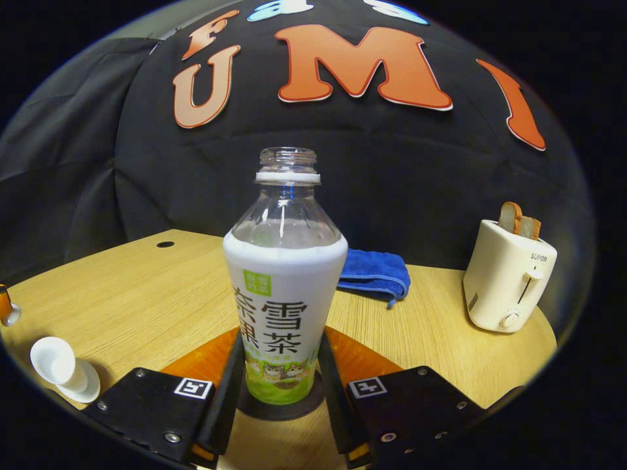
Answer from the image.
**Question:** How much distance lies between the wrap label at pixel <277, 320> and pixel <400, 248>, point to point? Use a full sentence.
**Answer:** The 3D distance between the wrap label at pixel <277, 320> and pixel <400, 248> comes to 33.0 cm.

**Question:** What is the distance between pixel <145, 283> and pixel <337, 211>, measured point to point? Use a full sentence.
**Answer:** Taking depth into account, pixel <145, 283> and pixel <337, 211> are 36.2 cm apart.

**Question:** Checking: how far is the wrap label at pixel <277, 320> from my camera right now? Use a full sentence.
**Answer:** From the lens, the wrap label at pixel <277, 320> is about 7.2 cm away.

